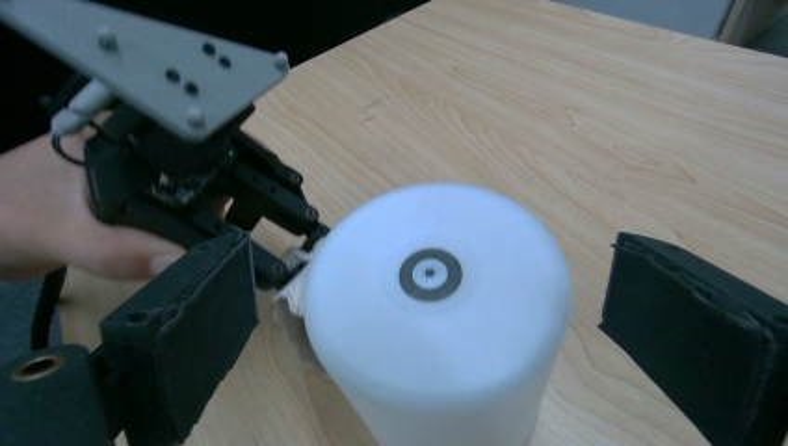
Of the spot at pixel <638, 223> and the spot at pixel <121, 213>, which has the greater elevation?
the spot at pixel <121, 213>
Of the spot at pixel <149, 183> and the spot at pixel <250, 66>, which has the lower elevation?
the spot at pixel <149, 183>
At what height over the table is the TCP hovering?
13.4 cm
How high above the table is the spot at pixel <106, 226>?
12.0 cm
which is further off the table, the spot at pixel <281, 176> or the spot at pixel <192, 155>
the spot at pixel <192, 155>
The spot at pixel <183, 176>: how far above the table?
12.0 cm
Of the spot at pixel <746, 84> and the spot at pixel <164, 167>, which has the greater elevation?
the spot at pixel <164, 167>
